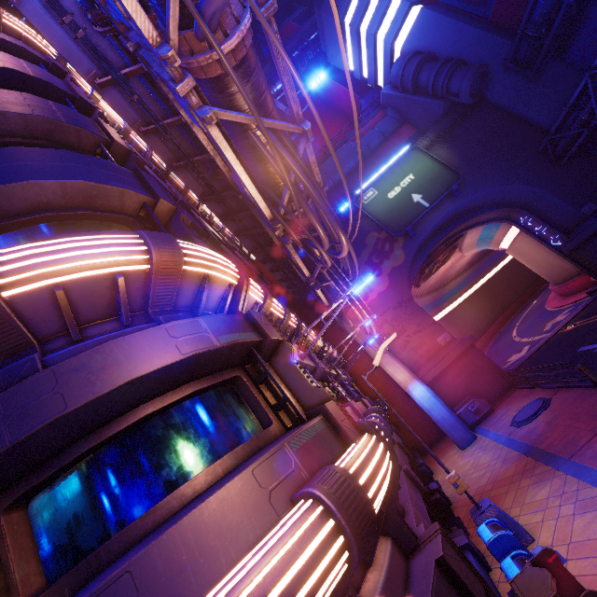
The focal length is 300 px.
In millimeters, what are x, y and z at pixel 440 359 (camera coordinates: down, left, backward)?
(4382, -10201, -21406)

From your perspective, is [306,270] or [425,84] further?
[425,84]

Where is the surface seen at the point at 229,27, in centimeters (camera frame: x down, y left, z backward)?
(-458, 117, -504)

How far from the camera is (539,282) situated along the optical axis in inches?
2315

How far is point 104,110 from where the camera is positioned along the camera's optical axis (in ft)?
46.9

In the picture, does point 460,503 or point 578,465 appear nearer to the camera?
point 578,465

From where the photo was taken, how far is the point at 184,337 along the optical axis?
175 inches

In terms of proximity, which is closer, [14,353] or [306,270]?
[14,353]

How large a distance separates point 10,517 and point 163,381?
2.10 meters

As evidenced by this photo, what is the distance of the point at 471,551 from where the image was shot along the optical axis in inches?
318

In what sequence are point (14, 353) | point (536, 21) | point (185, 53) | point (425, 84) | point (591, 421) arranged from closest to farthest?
point (14, 353), point (185, 53), point (591, 421), point (536, 21), point (425, 84)

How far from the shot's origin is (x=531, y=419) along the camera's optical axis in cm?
1343

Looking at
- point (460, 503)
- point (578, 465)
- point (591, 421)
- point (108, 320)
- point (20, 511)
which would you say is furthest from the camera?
point (460, 503)

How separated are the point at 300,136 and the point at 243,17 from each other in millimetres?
2681

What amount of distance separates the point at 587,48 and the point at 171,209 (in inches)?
1229

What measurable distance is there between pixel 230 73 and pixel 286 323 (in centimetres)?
703

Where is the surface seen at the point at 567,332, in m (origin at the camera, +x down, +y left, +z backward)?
(2.42, -19.16, -21.25)

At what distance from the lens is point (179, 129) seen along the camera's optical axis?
9.33m

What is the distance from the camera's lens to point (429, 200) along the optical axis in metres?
24.8

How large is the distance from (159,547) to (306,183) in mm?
6696

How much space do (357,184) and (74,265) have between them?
29.8 metres

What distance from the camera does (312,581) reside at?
8.59 ft

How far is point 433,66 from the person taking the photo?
25.5 meters
